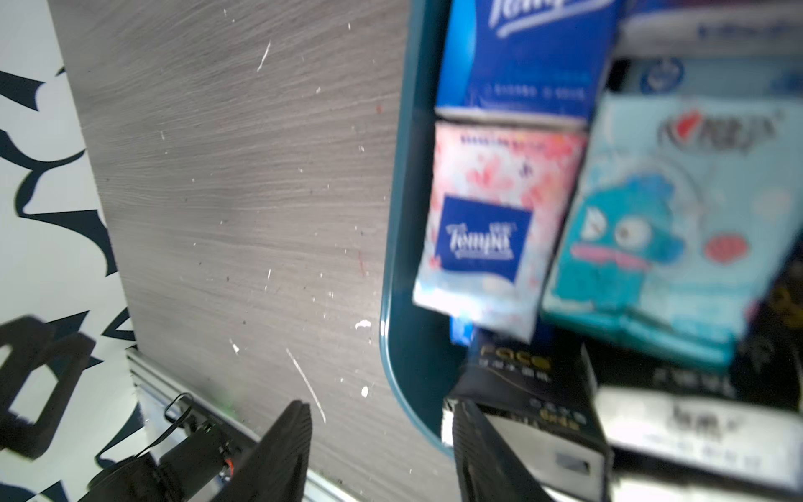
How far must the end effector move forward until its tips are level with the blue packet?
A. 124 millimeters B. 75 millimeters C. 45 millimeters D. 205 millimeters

C

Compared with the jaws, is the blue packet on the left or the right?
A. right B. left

A

